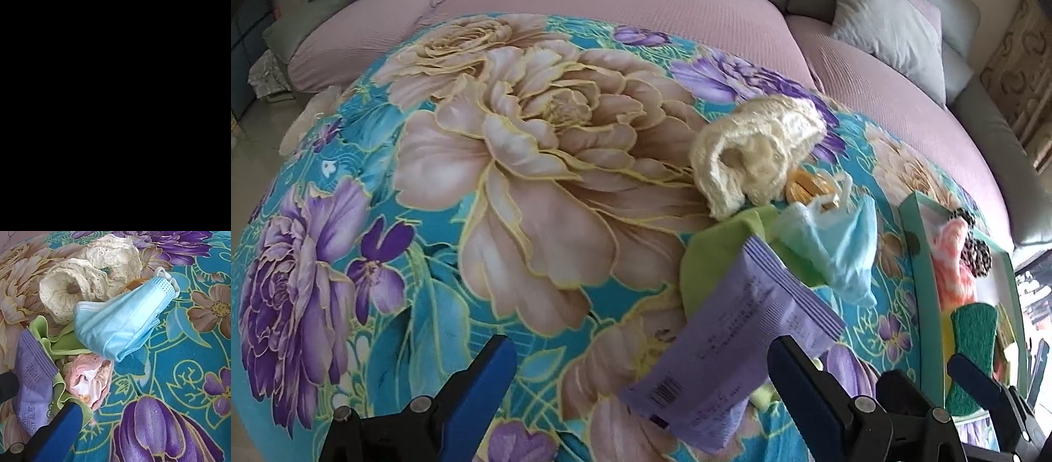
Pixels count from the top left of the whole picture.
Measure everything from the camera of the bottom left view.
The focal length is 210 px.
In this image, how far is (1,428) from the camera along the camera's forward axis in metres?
0.203

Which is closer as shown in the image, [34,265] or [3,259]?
[34,265]

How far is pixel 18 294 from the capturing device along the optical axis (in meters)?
0.330

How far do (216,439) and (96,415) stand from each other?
104 mm

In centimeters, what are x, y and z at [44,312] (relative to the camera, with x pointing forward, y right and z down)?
(27.6, -10.0, -4.5)

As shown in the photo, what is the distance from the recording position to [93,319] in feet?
0.542

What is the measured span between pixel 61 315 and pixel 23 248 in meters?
0.367

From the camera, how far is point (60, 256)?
1.165 ft

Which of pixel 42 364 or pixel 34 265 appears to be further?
pixel 34 265

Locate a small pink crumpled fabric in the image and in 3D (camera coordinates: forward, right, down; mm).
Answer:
(90, 378), at (177, -22, 27)

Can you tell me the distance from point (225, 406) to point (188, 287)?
14.0cm

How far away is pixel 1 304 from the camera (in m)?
0.331

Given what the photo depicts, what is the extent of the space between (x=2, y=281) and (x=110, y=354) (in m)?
0.362

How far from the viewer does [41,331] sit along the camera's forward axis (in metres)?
0.184

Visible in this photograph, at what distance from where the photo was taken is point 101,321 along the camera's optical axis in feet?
0.522

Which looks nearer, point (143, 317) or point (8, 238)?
point (143, 317)

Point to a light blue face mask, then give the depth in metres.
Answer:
(122, 320), 0.157 metres

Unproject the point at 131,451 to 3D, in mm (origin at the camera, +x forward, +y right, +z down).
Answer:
(154, 9, 84)

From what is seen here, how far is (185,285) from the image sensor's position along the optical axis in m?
0.225

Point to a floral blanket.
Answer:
(180, 374)
